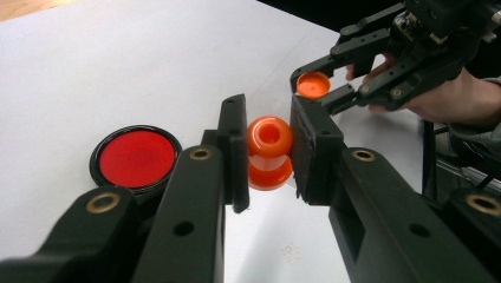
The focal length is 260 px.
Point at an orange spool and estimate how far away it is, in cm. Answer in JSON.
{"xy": [268, 131], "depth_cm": 10.4}
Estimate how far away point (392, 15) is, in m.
0.215
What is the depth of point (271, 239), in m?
0.191
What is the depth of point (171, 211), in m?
0.056
